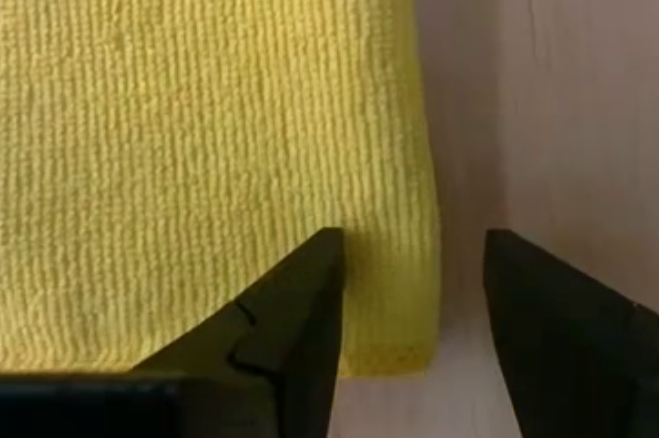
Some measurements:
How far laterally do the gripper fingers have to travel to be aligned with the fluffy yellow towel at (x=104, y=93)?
Left 6.0 cm
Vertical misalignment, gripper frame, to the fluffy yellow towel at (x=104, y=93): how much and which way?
Up 2.9 cm
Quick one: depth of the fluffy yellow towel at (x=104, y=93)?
Roughly 11.1 cm
